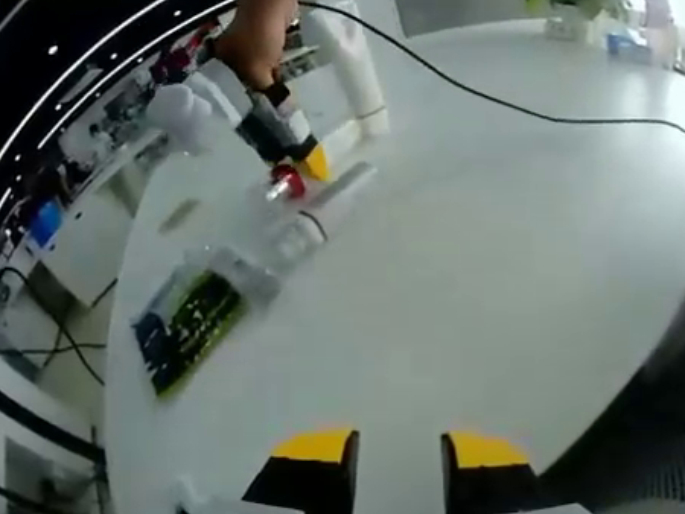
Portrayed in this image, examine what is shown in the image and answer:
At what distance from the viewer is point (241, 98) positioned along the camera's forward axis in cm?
23.5

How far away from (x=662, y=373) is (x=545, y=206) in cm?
15.7

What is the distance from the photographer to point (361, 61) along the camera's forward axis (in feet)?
1.088

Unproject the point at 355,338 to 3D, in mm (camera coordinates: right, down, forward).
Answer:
(8, 52, 202)

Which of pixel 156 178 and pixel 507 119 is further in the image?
pixel 156 178

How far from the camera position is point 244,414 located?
0.632 feet

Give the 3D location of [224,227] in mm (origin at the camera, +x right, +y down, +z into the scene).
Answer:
(-146, -38, 378)

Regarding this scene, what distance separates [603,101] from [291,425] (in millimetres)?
541

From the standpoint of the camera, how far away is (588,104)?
316 mm

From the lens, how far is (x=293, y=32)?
9.626 ft

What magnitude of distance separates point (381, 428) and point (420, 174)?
234 millimetres

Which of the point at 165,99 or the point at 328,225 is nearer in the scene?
the point at 165,99

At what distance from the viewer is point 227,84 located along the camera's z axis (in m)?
0.221

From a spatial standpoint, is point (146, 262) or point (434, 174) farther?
point (146, 262)

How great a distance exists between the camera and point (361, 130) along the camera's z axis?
39.8cm

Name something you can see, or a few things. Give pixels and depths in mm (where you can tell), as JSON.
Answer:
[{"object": "upright white tube", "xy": [353, 79], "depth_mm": 343}, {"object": "black cable", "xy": [539, 116]}]

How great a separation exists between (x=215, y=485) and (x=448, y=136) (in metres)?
0.398

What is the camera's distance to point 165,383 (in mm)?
237
